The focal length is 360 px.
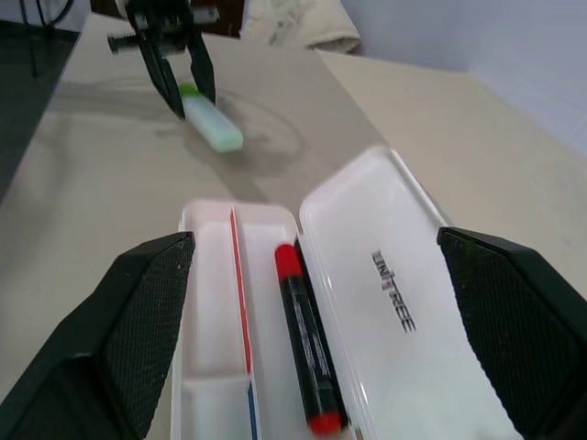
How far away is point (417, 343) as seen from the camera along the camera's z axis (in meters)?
0.191

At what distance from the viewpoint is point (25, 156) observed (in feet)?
1.016

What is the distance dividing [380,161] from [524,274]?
197mm

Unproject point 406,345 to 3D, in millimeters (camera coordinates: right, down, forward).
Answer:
(63, 68, 194)

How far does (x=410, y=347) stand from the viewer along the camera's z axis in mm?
192

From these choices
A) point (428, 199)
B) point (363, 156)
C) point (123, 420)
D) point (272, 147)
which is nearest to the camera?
point (123, 420)

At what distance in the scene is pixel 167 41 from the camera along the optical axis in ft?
0.993

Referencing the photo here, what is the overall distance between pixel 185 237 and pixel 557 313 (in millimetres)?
81

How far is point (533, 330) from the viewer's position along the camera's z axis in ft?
0.216

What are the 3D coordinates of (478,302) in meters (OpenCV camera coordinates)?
(0.044, 0.019, 0.083)

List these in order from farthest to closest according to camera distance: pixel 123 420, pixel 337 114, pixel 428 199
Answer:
pixel 337 114, pixel 428 199, pixel 123 420

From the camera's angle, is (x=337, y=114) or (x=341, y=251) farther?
(x=337, y=114)

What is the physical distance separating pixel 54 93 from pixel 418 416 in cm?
45.7

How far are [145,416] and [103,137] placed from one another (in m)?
0.346

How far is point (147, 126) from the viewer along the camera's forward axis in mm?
382

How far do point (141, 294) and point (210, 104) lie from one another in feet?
0.935

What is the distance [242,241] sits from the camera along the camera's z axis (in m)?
0.285

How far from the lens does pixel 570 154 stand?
0.606 m

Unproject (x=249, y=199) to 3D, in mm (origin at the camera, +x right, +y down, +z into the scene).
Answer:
(-36, -18, 331)

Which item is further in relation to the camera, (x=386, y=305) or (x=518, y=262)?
(x=386, y=305)

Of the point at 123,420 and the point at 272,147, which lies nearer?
the point at 123,420

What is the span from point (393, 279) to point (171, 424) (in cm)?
14.3

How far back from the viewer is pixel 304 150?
41.7cm
